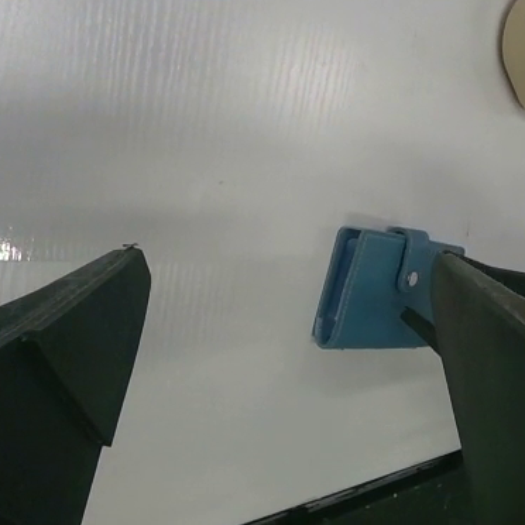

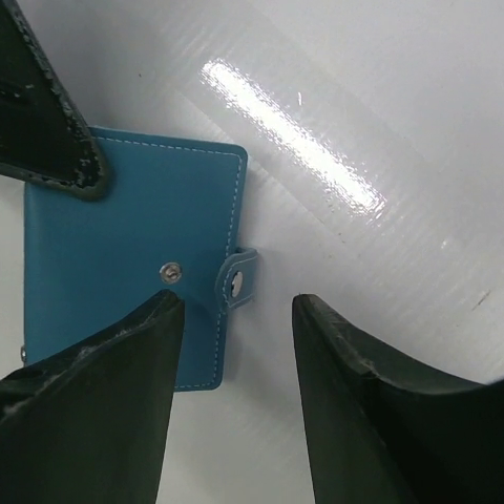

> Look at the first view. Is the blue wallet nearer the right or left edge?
Right
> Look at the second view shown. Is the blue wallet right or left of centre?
Left
